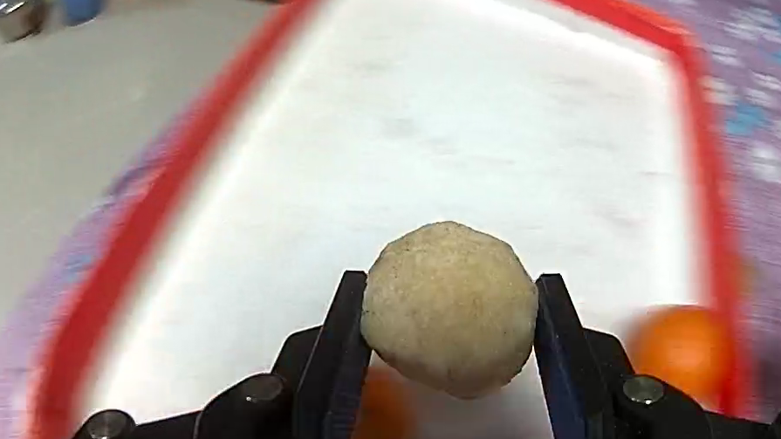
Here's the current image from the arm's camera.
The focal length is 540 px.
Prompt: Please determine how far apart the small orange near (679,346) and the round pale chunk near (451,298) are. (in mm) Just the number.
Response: 94

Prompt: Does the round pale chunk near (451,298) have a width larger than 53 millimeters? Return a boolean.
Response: false

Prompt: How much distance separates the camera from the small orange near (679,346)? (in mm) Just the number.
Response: 153

